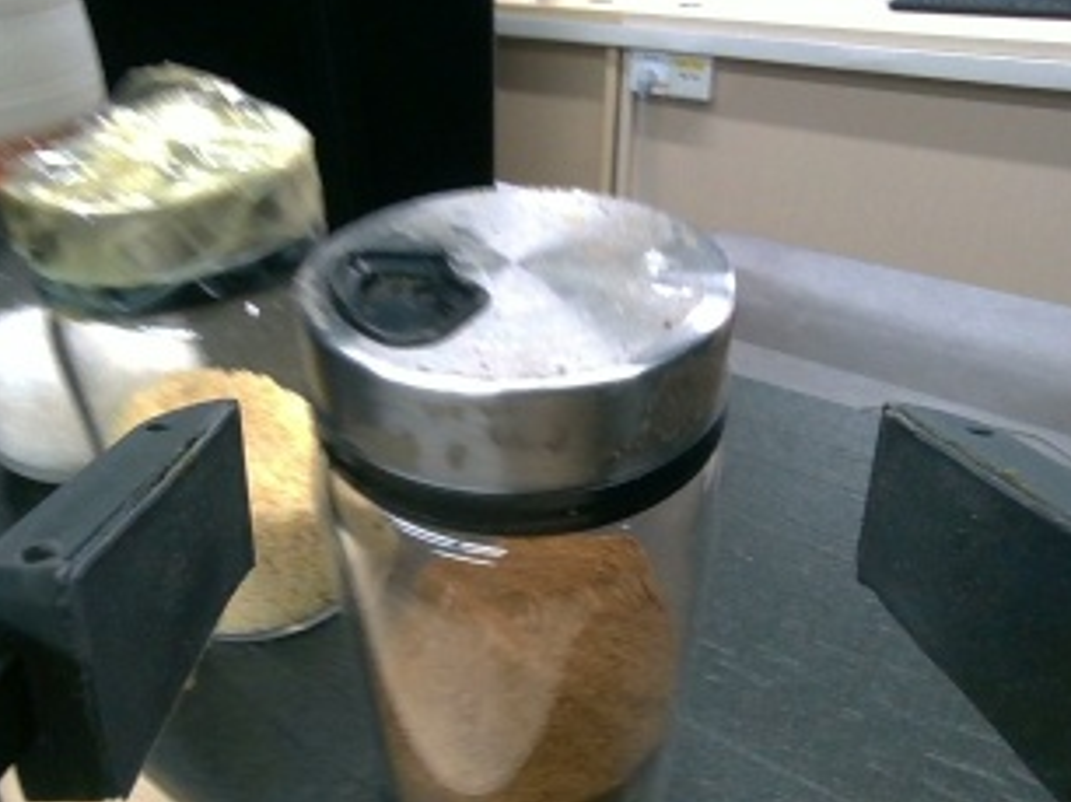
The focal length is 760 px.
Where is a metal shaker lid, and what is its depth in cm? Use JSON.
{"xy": [519, 309], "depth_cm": 8.7}
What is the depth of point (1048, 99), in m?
1.181
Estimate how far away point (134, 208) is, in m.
0.123
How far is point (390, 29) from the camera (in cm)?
115.7
